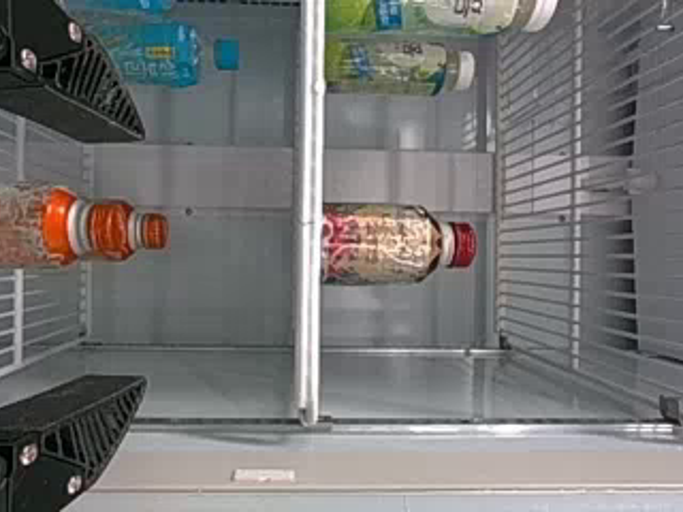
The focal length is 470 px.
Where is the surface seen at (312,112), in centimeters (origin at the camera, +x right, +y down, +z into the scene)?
(-1.9, -9.4, 30.1)

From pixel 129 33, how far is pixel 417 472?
0.471m

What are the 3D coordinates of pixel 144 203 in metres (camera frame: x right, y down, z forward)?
(-0.270, -0.071, 0.613)

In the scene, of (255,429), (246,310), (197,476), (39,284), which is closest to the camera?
(197,476)

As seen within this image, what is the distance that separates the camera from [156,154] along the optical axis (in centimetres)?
61.4

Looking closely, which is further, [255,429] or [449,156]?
[449,156]

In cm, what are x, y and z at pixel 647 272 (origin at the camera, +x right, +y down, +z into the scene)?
(39.8, 2.1, 63.5)

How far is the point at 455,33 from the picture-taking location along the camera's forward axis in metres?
0.360

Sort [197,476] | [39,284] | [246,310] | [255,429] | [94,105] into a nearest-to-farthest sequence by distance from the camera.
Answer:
[94,105] → [197,476] → [255,429] → [39,284] → [246,310]

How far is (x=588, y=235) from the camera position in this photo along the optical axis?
677 mm

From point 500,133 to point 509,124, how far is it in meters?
0.015

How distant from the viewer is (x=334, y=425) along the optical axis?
0.333 meters

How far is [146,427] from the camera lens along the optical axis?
0.318 m

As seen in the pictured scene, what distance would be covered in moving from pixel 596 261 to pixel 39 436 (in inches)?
27.92

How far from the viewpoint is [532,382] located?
49.1cm

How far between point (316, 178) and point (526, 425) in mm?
236

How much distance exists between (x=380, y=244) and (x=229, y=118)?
39.1 cm

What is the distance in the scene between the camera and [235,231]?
63.3 centimetres

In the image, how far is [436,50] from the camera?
491 millimetres

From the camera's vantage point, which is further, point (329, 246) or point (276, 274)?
point (276, 274)

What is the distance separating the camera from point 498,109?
0.652 m

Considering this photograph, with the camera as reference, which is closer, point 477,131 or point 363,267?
point 363,267

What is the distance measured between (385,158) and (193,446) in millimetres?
460
